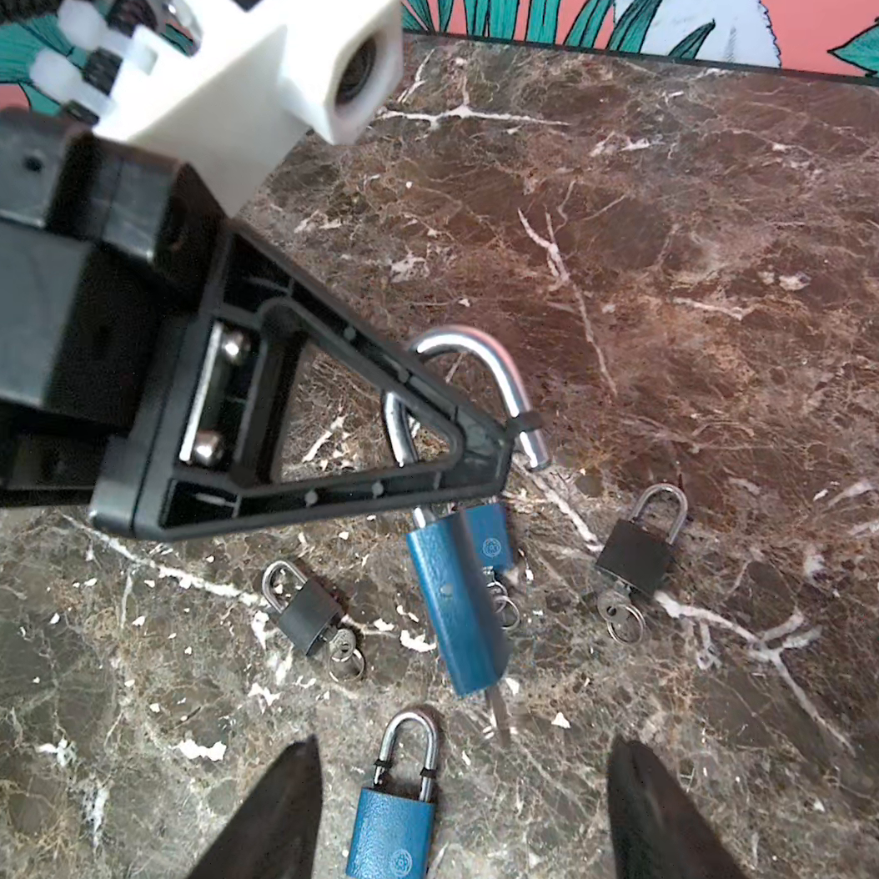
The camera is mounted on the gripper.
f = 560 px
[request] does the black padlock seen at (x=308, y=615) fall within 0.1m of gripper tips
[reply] Nope.
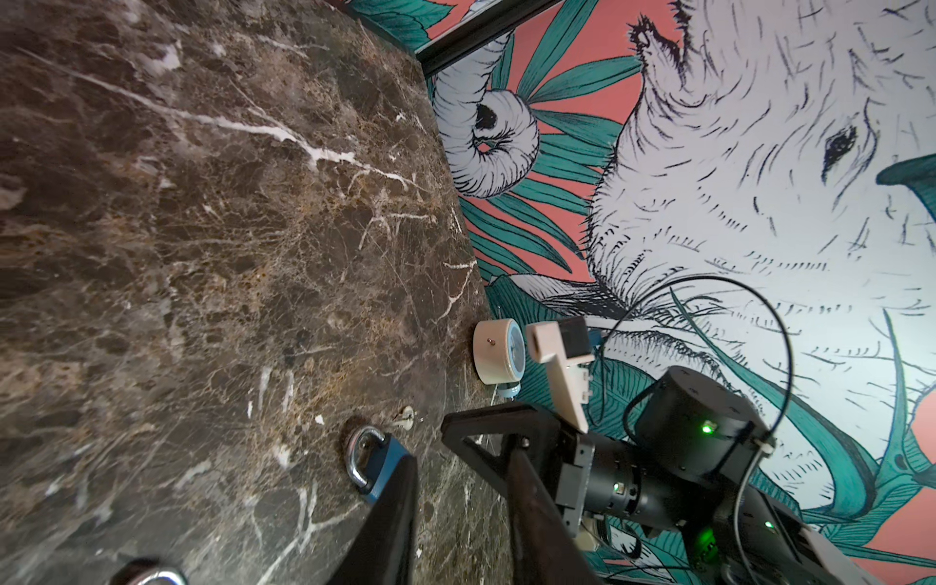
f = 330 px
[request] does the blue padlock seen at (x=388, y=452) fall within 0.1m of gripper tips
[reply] Nope.
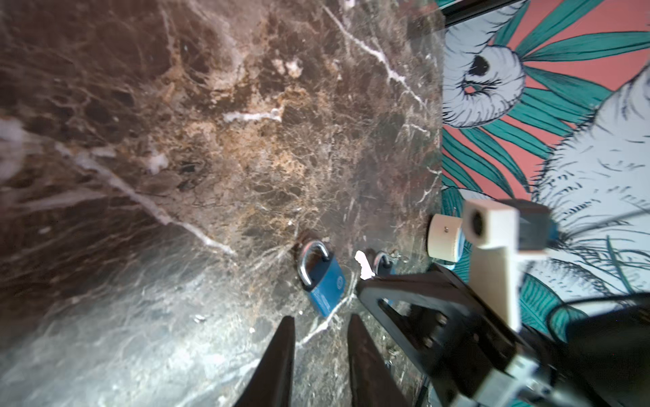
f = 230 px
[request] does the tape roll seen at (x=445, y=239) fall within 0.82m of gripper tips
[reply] Yep.
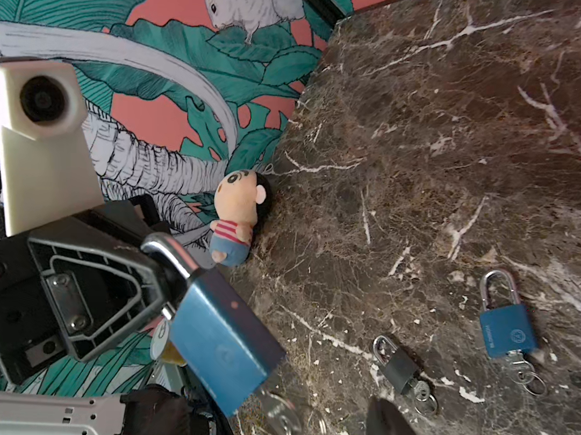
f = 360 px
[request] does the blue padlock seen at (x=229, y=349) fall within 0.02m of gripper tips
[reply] Nope.
